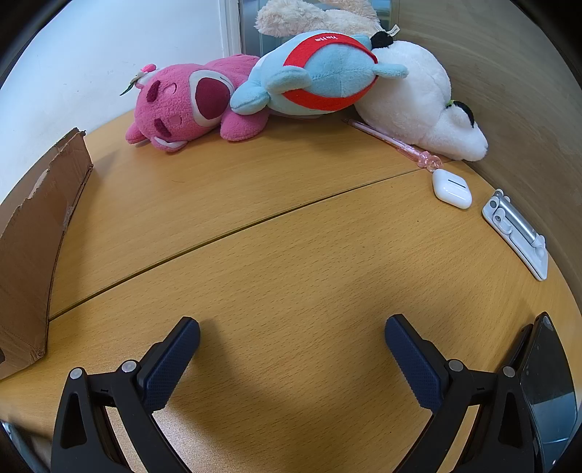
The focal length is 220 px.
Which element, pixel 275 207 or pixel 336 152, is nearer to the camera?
pixel 275 207

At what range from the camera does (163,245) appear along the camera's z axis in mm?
145

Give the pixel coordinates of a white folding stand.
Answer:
(517, 229)

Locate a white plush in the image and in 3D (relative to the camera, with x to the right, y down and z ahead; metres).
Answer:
[418, 102], at (0.128, -0.151, 0.160)

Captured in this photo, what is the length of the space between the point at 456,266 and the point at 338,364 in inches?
4.31

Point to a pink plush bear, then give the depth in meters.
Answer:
(186,104), 0.182 meters

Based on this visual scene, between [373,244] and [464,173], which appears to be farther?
[464,173]

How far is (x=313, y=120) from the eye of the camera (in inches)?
10.57

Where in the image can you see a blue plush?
(320,75)

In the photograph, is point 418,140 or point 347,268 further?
point 418,140

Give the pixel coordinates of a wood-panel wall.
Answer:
[517, 91]

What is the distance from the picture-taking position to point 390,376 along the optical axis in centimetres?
9.3

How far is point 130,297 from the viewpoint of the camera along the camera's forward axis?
0.119m

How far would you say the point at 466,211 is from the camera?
16.3 cm

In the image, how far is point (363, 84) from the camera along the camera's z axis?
142 mm

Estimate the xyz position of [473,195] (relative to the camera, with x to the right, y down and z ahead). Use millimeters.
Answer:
(199, -63, 179)

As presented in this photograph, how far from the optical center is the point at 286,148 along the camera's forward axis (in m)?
0.219

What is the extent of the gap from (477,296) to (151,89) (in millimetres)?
363

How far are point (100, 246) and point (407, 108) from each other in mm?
326

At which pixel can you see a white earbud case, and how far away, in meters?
(451, 189), 0.160 meters

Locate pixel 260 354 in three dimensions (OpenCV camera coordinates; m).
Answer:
(-0.015, 0.051, 0.103)

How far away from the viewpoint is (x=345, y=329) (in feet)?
0.358

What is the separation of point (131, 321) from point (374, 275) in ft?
0.507
